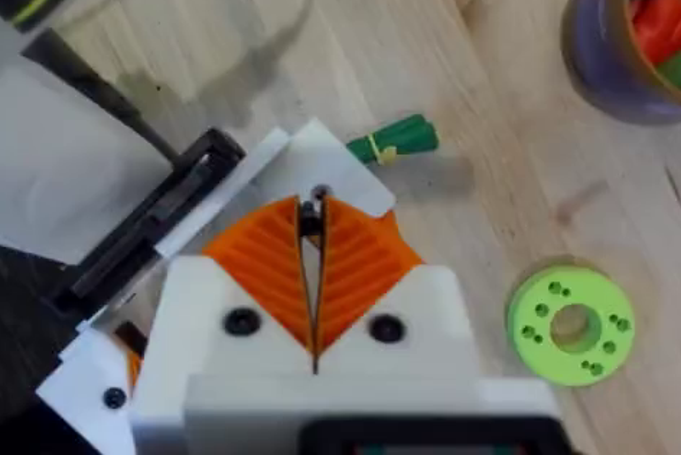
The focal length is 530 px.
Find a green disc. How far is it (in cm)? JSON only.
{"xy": [574, 361], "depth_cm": 39.1}
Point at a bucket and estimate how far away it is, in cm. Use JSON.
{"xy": [616, 78], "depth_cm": 33.6}
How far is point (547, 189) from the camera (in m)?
0.404
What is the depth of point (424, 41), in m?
0.399
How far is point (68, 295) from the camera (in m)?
0.214
